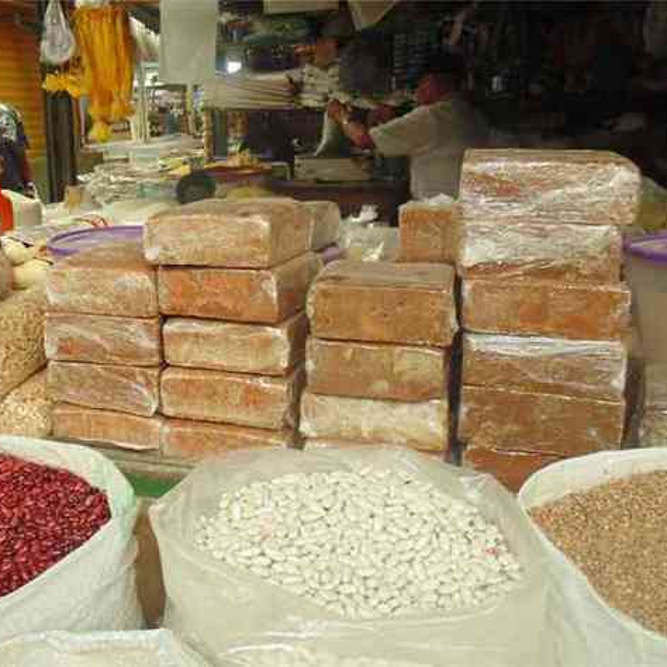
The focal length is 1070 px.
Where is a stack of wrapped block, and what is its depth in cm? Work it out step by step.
Location: (542, 306)
Opposite edges: (519, 486), (550, 151)
Size in pixels = √((550 − 519)² + (486 − 151)²) = 336 px
Physical size ≈ 48.3 cm
Depth = focal length × physical size ÷ size in pixels = 1070 × 48.3 ÷ 336 = 153.8 cm
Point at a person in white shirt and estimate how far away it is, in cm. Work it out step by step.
Location: (425, 130)
Opposite edges: (356, 145), (481, 116)
Size in pixels = √((481 − 356)² + (145 − 116)²) = 128 px
Physical size ≈ 47.4 cm
Depth = focal length × physical size ÷ size in pixels = 1070 × 47.4 ÷ 128 = 396.2 cm
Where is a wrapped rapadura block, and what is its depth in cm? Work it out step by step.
Location: (546, 308)
Opposite edges: (462, 304), (629, 313)
Size in pixels = √((629 − 462)² + (313 − 304)²) = 167 px
Physical size ≈ 23.9 cm
Depth = focal length × physical size ÷ size in pixels = 1070 × 23.9 ÷ 167 = 153.1 cm
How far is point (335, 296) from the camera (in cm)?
159.9
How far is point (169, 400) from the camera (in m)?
1.746
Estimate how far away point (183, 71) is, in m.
3.022
